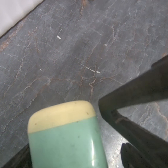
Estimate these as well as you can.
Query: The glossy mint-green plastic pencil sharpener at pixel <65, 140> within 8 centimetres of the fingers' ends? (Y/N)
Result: Y
